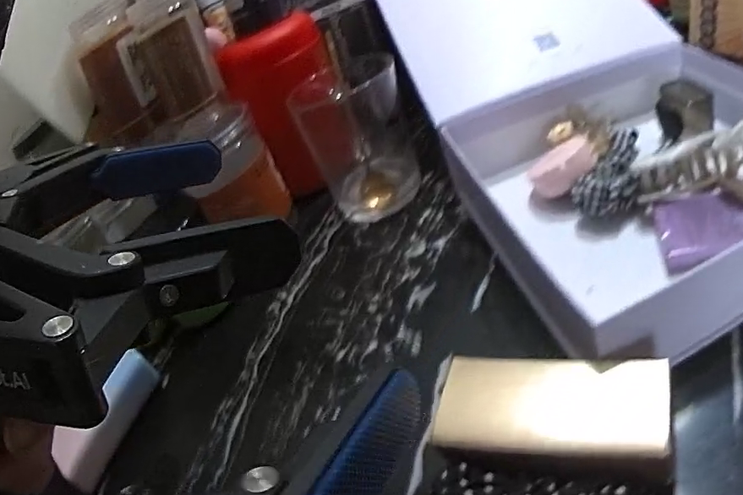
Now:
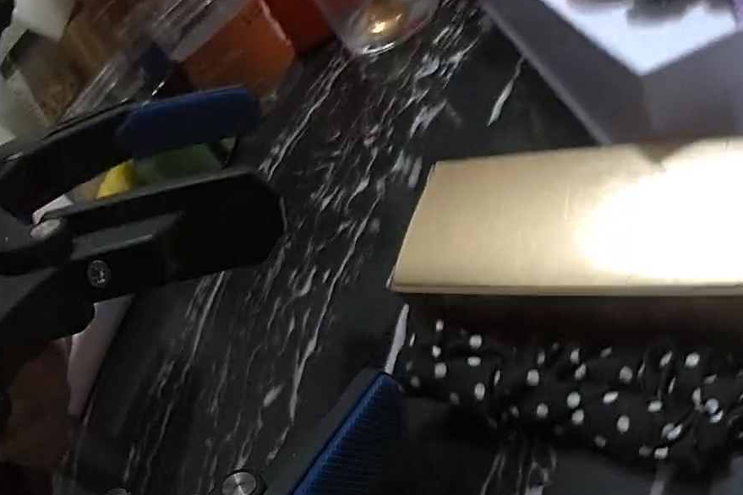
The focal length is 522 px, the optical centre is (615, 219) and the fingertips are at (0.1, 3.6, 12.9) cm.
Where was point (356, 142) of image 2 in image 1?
[360, 306]
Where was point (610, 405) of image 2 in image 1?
out of view
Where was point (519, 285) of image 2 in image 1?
[514, 446]
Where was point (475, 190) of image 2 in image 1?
[483, 382]
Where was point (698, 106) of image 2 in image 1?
[630, 340]
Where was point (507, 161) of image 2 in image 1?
[503, 364]
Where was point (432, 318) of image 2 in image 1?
[457, 461]
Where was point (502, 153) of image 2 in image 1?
[494, 350]
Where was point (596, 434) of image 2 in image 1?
out of view
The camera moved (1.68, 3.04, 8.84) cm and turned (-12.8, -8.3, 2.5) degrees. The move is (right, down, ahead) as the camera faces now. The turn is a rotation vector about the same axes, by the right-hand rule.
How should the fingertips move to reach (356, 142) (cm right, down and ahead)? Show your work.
In image 1: (360, 306)
Lens distortion: noticeable, but triangulation still works here
Without the rotation = (360, 306) rotated by (12.8, 8.3, -2.5) degrees = (452, 196)
Shift in x = 452 - 356 = 96 px
Pixels from centre = 452 - 615 = -163 px
Depth = (focal length * move right - pixels from centre * move ahead) / shift = (522 * 1.68 - (-163) * 8.84) / 96 = (876.96 - (-1440.92)) / 96 = 2317.88 / 96 = 24.1 cm
Right of the camera ~ -13.2 cm
Down from the camera ~ -4.0 cm
From the fingertips = (right, down, depth) - fingertips = (-13.2, -4.0, 24.1) - (0.1, 3.6, 12.9) = (-13.3, -7.6, 11.2) cm
Would the fingertips close on that exact spot? no
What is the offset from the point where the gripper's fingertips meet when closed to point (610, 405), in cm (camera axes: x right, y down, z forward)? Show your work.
In image 1: out of view, so can't triangulate
Depth by eye ~ 11.5 cm
Right of the camera ~ -0.1 cm
Down from the camera ~ 4.3 cm
From the fingertips = (right, down, depth) - fingertips = (-0.1, 4.3, 11.5) - (0.1, 3.6, 12.9) = (-0.2, 0.7, -1.4) cm
Would the fingertips close on that exact spot? yes
